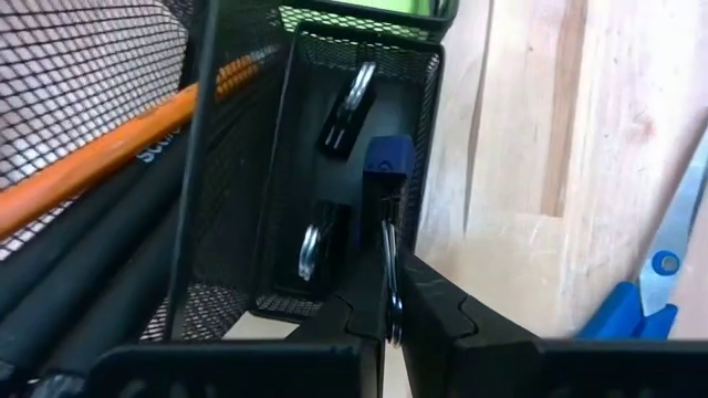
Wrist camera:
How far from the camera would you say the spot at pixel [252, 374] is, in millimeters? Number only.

35

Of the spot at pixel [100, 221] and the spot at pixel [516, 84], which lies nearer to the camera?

spot at pixel [100, 221]

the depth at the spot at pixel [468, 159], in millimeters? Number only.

136

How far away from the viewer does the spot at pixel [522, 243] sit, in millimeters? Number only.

136

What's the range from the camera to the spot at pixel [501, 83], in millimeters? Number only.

134

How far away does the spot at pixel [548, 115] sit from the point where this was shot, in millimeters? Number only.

134

